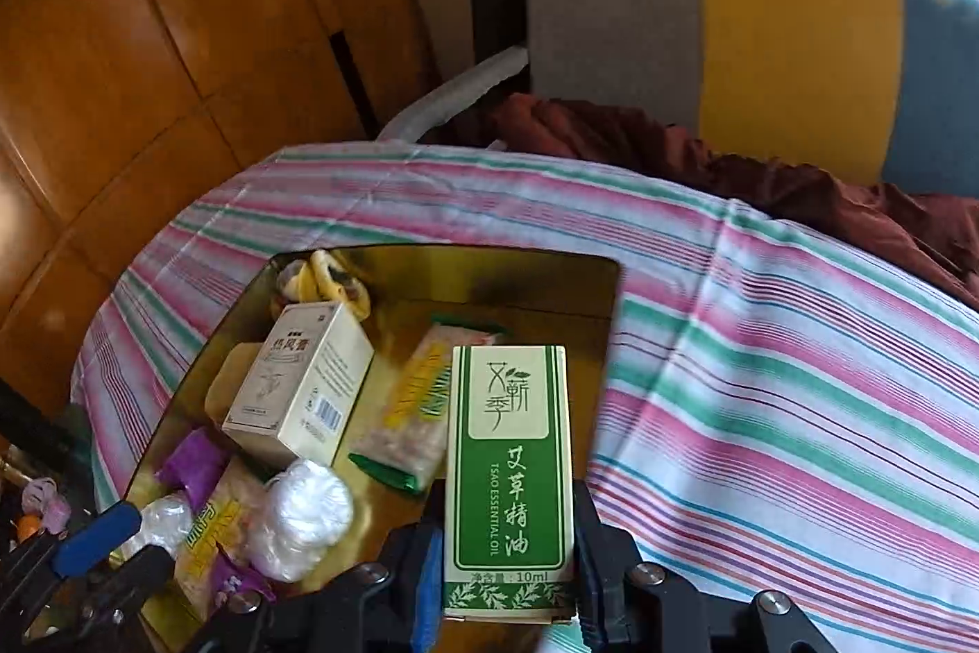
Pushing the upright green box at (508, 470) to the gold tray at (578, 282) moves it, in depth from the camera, farther
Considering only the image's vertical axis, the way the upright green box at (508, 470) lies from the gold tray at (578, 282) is down.
